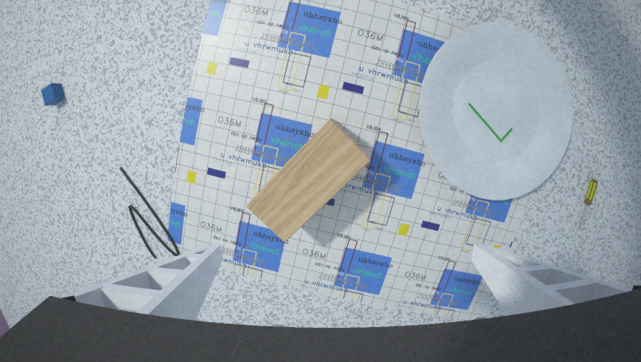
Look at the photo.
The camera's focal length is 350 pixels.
Would you say the plate located at 506,101 lies more than 30 in from where the camera is? Answer: No.
Depth to the screwdriver located at 589,197, please. Answer: About 17.8 in from the camera.
Depth estimate for the block located at 308,180, please. Answer: It's 15.3 in away.
How much distance separates the camera from the spot at pixel 430,217? Answer: About 19.0 in from the camera.
The screwdriver located at 589,197 to the hex key located at 488,126, how far? Answer: Estimated: 9.2 in.
Tell me how far into the scene the hex key located at 488,126 sits, measured from the camera. Answer: Somewhere near 17.4 in.
Estimate the distance that separates the block located at 308,180 and the plate located at 506,101. Answer: Roughly 11.9 in.
If you stretched a string from the spot at pixel 556,17 straight to the spot at pixel 12,188, how long would it be? Answer: approx 40.4 in
